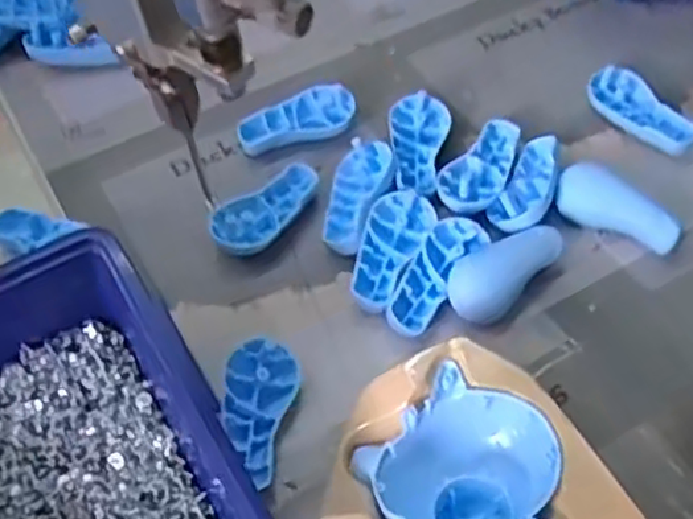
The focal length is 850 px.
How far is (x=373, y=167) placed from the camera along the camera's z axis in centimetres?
46.2

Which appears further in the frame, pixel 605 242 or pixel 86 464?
pixel 605 242

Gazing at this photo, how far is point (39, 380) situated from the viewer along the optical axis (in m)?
0.363

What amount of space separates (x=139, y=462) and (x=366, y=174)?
195 millimetres

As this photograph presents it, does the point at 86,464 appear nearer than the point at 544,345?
Yes

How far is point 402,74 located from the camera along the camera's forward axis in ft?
1.717

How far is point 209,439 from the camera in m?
0.320

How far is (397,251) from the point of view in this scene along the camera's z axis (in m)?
0.433

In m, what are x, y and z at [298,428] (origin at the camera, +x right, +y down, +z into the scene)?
(-0.023, 0.079, 0.396)

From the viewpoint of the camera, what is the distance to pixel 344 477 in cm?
33.9

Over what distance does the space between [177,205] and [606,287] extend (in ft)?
0.763

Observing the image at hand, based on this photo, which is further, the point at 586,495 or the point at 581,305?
the point at 581,305

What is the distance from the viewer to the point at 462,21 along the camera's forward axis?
1.800 feet

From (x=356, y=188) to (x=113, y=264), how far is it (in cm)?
15.4

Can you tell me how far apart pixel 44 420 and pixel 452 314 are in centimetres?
19.1

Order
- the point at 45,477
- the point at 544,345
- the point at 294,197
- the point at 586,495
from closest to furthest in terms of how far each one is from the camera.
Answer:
1. the point at 586,495
2. the point at 45,477
3. the point at 544,345
4. the point at 294,197

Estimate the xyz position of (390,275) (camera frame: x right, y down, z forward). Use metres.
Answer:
(0.022, 0.008, 0.428)

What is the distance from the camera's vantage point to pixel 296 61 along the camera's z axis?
1.755ft

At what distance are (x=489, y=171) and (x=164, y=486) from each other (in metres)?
0.237

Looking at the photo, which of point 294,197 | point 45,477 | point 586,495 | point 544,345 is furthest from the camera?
point 294,197

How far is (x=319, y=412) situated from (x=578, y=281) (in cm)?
14.5

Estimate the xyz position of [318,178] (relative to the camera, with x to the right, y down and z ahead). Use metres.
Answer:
(-0.016, -0.044, 0.464)

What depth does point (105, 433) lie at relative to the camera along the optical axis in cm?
35.9
